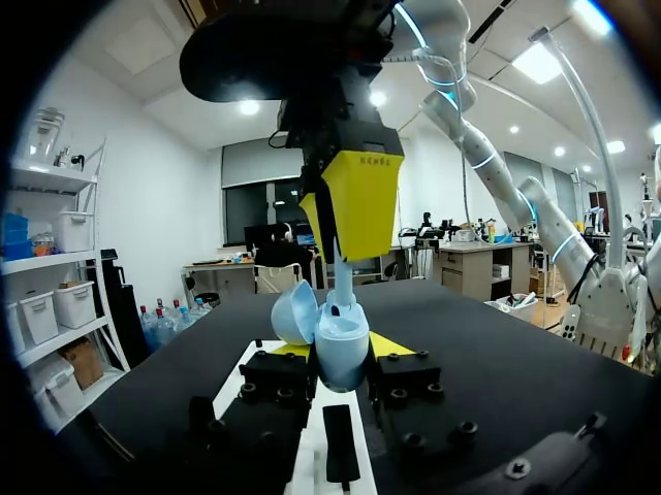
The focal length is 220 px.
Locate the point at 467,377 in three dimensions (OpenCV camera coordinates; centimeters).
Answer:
(14.8, 14.8, 19.2)

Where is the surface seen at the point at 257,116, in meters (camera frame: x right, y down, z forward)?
(-1.006, -1.648, 2.119)

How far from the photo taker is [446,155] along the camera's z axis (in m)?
2.64

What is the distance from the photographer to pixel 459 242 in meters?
2.04

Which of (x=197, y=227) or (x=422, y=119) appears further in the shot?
(x=197, y=227)

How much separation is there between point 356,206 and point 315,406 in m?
0.20

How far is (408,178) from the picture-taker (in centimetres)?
274.8

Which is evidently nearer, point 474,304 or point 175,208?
point 474,304

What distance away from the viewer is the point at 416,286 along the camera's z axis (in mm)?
644

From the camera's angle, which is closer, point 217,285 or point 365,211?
point 365,211

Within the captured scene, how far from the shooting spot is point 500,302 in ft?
4.71

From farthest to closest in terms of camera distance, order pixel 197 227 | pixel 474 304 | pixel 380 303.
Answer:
1. pixel 197 227
2. pixel 380 303
3. pixel 474 304

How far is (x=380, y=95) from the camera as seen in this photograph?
6.227 ft

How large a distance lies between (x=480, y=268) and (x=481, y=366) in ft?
5.58

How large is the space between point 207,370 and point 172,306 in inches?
93.15

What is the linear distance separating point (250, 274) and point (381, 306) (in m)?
2.46

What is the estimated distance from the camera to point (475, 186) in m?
2.65

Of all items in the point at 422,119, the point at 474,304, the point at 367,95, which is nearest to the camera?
the point at 367,95

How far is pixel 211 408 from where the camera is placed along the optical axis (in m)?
0.12

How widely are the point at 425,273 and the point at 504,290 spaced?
0.99 m

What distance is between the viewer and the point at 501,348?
0.23 meters

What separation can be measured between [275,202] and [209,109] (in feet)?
5.19

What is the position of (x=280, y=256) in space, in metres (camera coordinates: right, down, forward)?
(-0.506, 0.036, 1.776)
